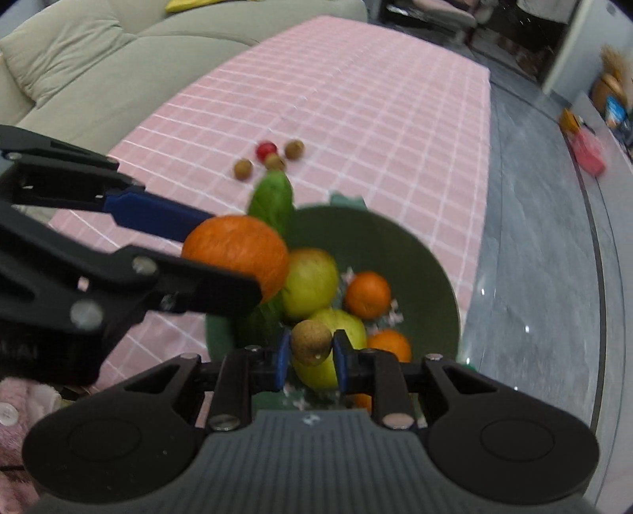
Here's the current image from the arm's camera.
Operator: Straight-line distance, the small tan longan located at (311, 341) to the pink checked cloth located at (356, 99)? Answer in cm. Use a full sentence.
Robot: The small tan longan located at (311, 341) and the pink checked cloth located at (356, 99) are 48.4 cm apart.
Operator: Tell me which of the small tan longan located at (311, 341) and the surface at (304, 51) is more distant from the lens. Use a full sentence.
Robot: Of the small tan longan located at (311, 341) and the surface at (304, 51), the one farther from the camera is the surface at (304, 51).
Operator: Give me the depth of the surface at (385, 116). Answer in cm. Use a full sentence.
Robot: The z-distance from the camera to the surface at (385, 116) is 45.5 cm.
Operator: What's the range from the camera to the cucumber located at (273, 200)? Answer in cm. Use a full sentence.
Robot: Looking through the camera, the cucumber located at (273, 200) is about 19.9 cm away.
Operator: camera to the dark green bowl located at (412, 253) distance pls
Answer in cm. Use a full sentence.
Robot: The image puts the dark green bowl located at (412, 253) at a depth of 25.0 cm.
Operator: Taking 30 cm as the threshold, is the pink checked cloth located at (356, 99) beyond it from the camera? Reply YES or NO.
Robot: YES
